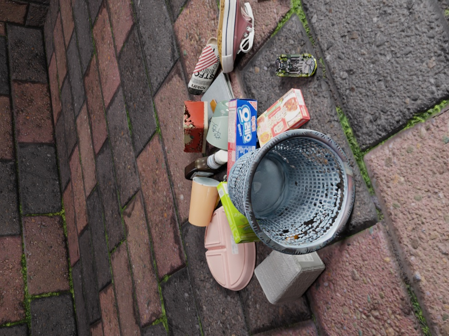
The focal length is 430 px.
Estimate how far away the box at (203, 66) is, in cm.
119.9
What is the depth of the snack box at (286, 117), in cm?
96.5
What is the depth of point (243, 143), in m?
0.992
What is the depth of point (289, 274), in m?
0.850
